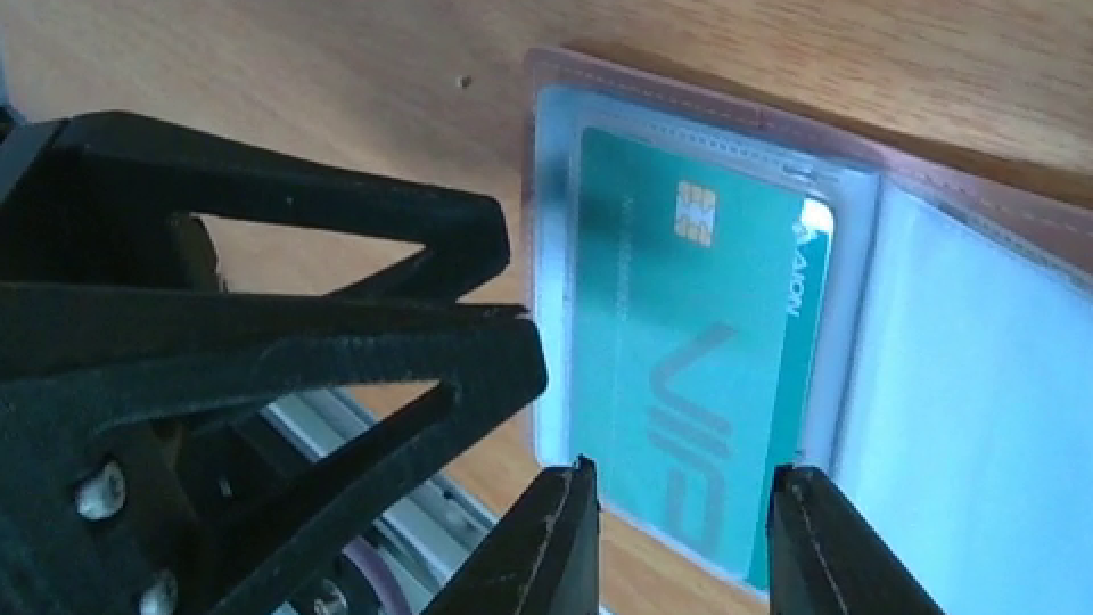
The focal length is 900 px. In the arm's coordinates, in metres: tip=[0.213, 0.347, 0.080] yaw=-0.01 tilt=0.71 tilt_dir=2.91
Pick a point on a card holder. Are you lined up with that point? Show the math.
Card holder: pixel (1055, 493)
Where the gripper would land, going straight down: (931, 328)
Offset right in the image ≈ 0.024 m
Offset up in the image ≈ -0.015 m
Image right, in the arm's axes = (cos(yaw), sin(yaw)) = (cos(-0.01), sin(-0.01)) = (1.000, -0.010)
Image up, in the arm's axes = (-sin(yaw), cos(yaw)) = (0.010, 1.000)
Move = offset right * image right + offset up * image up = 0.024 * (1.000, -0.010) + (-0.015) * (0.010, 1.000) = (0.024, -0.015) m
Goal = tip + move = (0.213, 0.347) + (0.024, -0.015) = (0.237, 0.332) m
Distance to move = sqrt(0.024^2 + (-0.015)^2) = 0.028 m
Lined up (within 0.02 m)? 0.028 >= 0.02, so no
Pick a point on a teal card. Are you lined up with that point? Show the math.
Teal card: pixel (700, 258)
Where the gripper would land, going straight down: (931, 328)
Offset right in the image ≈ -0.043 m
Offset up in the image ≈ 0.002 m
Image right, in the arm's axes = (cos(yaw), sin(yaw)) = (cos(-0.01), sin(-0.01)) = (1.000, -0.010)
Image up, in the arm's axes = (-sin(yaw), cos(yaw)) = (0.010, 1.000)
Move = offset right * image right + offset up * image up = -0.043 * (1.000, -0.010) + 0.002 * (0.010, 1.000) = (-0.043, 0.002) m
Goal = tip + move = (0.213, 0.347) + (-0.043, 0.002) = (0.170, 0.349) m
Distance to move = sqrt((-0.043)^2 + 0.002^2) = 0.043 m
Lined up (within 0.02 m)? 0.043 >= 0.02, so no
